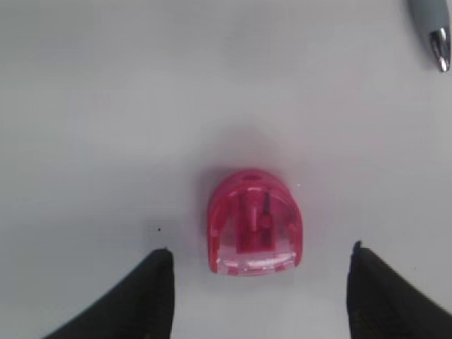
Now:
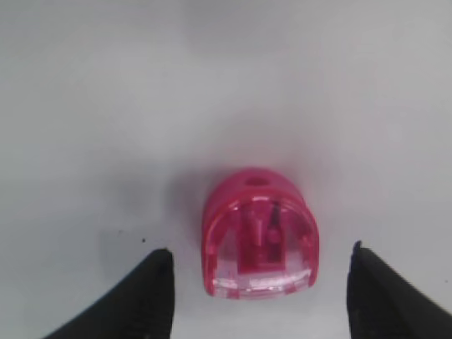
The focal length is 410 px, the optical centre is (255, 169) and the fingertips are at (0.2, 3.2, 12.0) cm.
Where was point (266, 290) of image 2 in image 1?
[261, 268]
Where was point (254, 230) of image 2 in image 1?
[249, 217]
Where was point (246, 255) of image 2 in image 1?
[244, 238]
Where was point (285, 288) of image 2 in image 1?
[275, 266]
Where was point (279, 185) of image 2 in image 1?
[270, 179]
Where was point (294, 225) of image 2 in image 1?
[282, 213]
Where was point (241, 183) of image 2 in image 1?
[239, 178]
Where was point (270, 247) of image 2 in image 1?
[262, 231]
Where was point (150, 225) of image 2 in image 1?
[166, 217]
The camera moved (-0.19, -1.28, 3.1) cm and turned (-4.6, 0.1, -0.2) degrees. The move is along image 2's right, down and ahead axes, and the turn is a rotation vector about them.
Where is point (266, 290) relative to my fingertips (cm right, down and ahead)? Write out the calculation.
Same point in image 1: (261, 268)
Lens distortion: small
Without the rotation = (261, 268) rotated by (4.6, -0.1, 0.2) degrees = (260, 234)
Shift in y = 234 − 290 = -56 px
Pixels from centre = 234 − 169 = 65 px
Depth = (focal length × move down − pixels from centre × move ahead) / shift = (410 × (-1.28) − 65 × 3.1) / (-56) = (-524.8 − 201.5) / (-56) = -726.3 / (-56) = 13.0 cm
Right of the camera = (x − centre x) × depth / focal length = (266 − 255) × 13.0 / 410 = 0.3 cm
Down from the camera = (y − centre y) × depth / focal length = (290 − 169) × 13.0 / 410 = 3.8 cm
From the fingertips = (right, down, depth) − fingertips = (0.3, 3.8, 13.0) − (0.2, 3.2, 12.0) = (0.1, 0.6, 1.0) cm
Would closing now pinch that exact spot? maybe
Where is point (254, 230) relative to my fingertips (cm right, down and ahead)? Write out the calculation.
Same point in image 1: (249, 217)
Lens distortion: small
Without the rotation = (249, 217) rotated by (4.6, -0.1, 0.2) degrees = (248, 184)
Shift in y = 184 − 230 = -46 px
Pixels from centre = 184 − 169 = 15 px
Depth = (focal length × move down − pixels from centre × move ahead) / shift = (410 × (-1.28) − 15 × 3.1) / (-46) = (-524.8 − 46.5) / (-46) = -571.3 / (-46) = 12.4 cm
Right of the camera = (x − centre x) × depth / focal length = (254 − 255) × 12.4 / 410 = 0.0 cm
Down from the camera = (y − centre y) × depth / focal length = (230 − 169) × 12.4 / 410 = 1.8 cm
From the fingertips = (right, down, depth) − fingertips = (0.0, 1.8, 12.4) − (0.2, 3.2, 12.0) = (-0.2, -1.4, 0.4) cm
Would closing now pinch that exact spot? maybe
